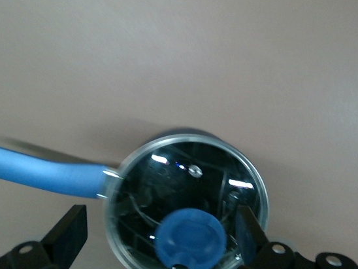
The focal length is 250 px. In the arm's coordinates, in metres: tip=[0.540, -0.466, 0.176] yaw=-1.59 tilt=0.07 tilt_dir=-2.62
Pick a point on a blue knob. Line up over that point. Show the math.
Blue knob: at (190, 239)
Going straight down, the gripper lands at: (165, 157)
Error right in the picture ≈ 0.021 m
Error up in the picture ≈ -0.054 m
Picture right, in the arm's axes = (cos(yaw), sin(yaw)) = (cos(-1.59), sin(-1.59)) = (-0.019, -1.000)
Picture up, in the arm's axes = (-sin(yaw), cos(yaw)) = (1.000, -0.019)
Move = error right · picture right + error up · picture up = 0.021 · (-0.019, -1.000) + (-0.054) · (1.000, -0.019) = (-0.054, -0.020) m
Goal = tip + move = (0.540, -0.466) + (-0.054, -0.020) = (0.486, -0.486) m
Distance to move = √((-0.054)² + (-0.020)²) = 0.058 m
Lined up already (within 0.02 m)? 0.058 ≥ 0.02, so no
